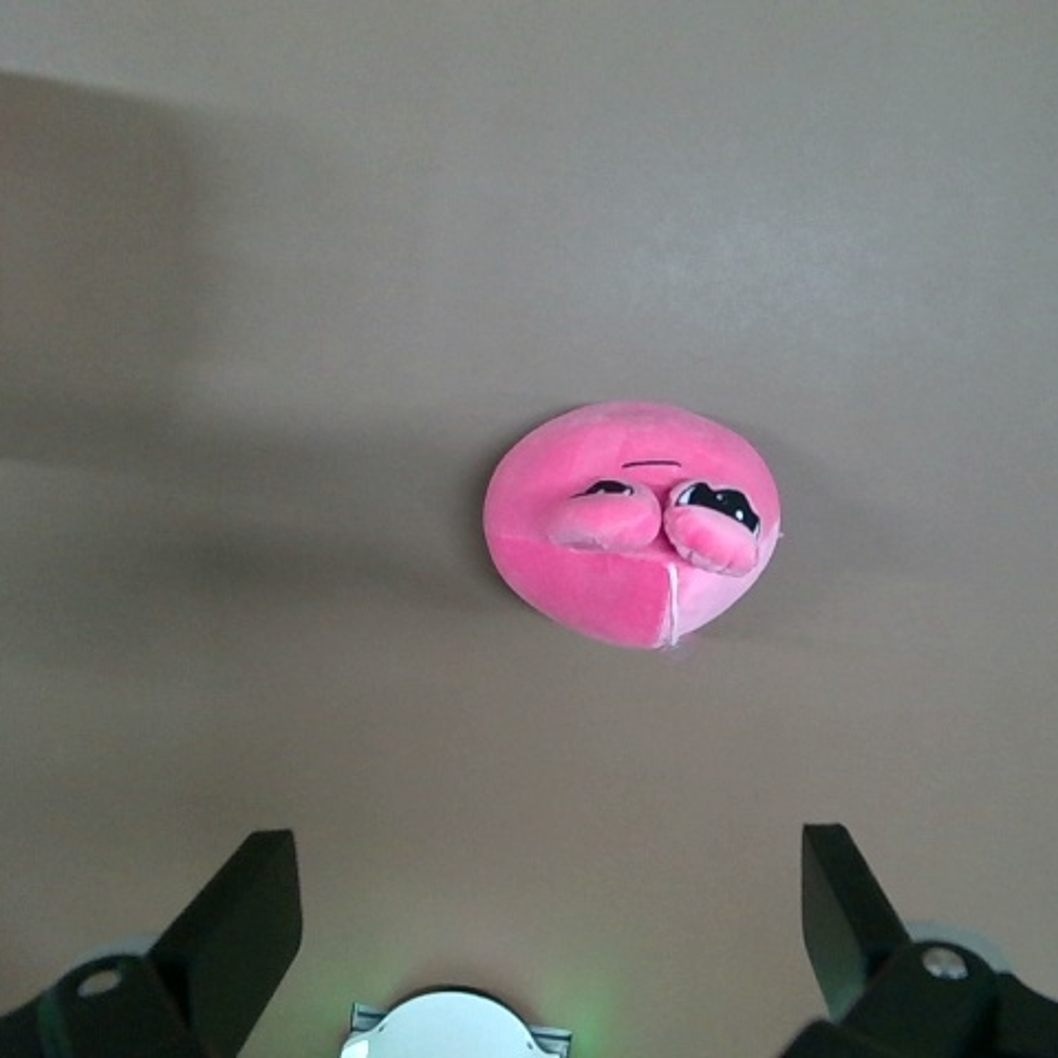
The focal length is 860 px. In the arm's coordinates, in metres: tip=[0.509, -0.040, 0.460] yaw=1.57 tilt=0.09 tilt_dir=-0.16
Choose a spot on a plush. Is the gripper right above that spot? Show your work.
Plush: at (629, 512)
Spot straight below the gripper: (587, 538)
Gap right in the picture ≈ 0.021 m
Gap up in the picture ≈ 0.013 m
Picture right, in the arm's axes = (cos(yaw), sin(yaw)) = (cos(1.57), sin(1.57)) = (0.001, 1.000)
Picture up, in the arm's axes = (-sin(yaw), cos(yaw)) = (-1.000, 0.001)
Move = gap right × picture right + gap up × picture up = 0.021 × (0.001, 1.000) + 0.013 × (-1.000, 0.001) = (-0.013, 0.021) m
Goal = tip + move = (0.509, -0.040) + (-0.013, 0.021) = (0.496, -0.019) m
Distance to move = √((-0.013)² + 0.021²) = 0.025 m
Lined up (within 0.02 m)? 0.025 ≥ 0.02, so no
